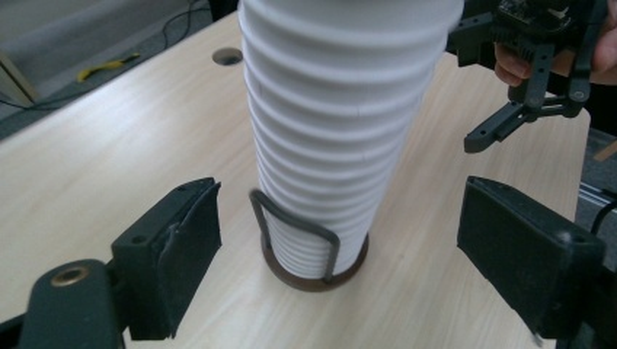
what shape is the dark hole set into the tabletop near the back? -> Round
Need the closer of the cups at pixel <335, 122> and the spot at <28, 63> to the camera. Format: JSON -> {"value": "cups at pixel <335, 122>"}
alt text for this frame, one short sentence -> A ribbed white object stands on a table between two black gripper fingers.
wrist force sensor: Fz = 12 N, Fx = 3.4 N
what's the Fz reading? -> 12 N
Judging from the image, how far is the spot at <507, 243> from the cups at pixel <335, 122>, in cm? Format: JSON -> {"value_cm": 8.2}
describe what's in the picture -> A wrist-view shot of a light wood table with a tall white ribbed object in a dark wire-fronted base, black gripper fingers on both sides, and a hand holding a black mechanical device at the upper right.
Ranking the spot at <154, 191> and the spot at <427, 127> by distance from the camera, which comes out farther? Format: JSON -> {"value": "spot at <427, 127>"}
